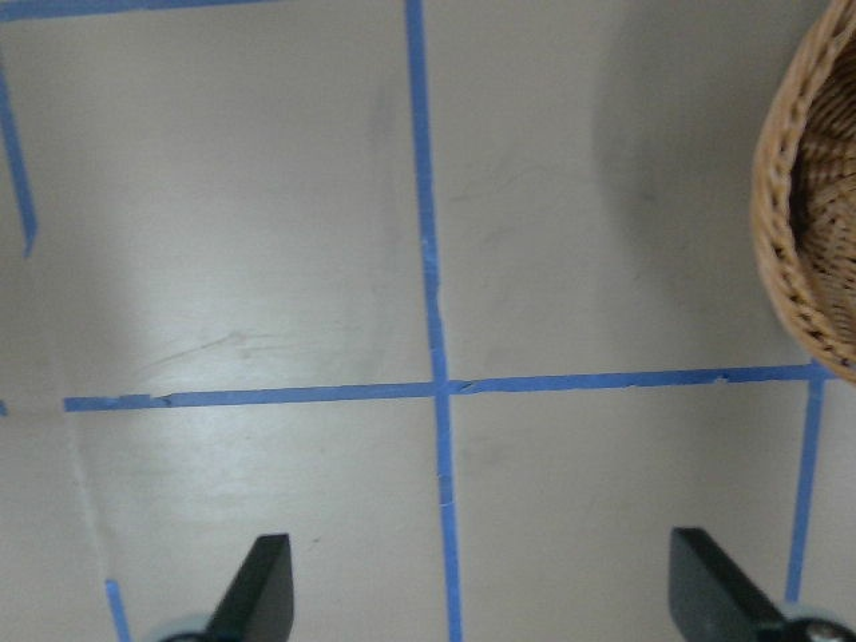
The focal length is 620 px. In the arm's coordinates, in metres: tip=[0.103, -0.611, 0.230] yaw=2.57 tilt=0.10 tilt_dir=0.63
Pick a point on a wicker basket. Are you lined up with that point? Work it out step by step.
Wicker basket: pixel (804, 181)
Going straight down, the gripper lands at: (463, 338)
Error right in the picture ≈ 0.191 m
Error up in the picture ≈ 0.091 m
Picture right, in the arm's axes = (cos(yaw), sin(yaw)) = (cos(2.57), sin(2.57)) = (-0.841, 0.541)
Picture up, in the arm's axes = (-sin(yaw), cos(yaw)) = (-0.541, -0.841)
Move = error right × picture right + error up × picture up = 0.191 × (-0.841, 0.541) + 0.091 × (-0.541, -0.841) = (-0.210, 0.027) m
Goal = tip + move = (0.103, -0.611) + (-0.210, 0.027) = (-0.107, -0.584) m
Distance to move = √((-0.210)² + 0.027²) = 0.212 m
Lined up (within 0.02 m)? 0.212 ≥ 0.02, so no
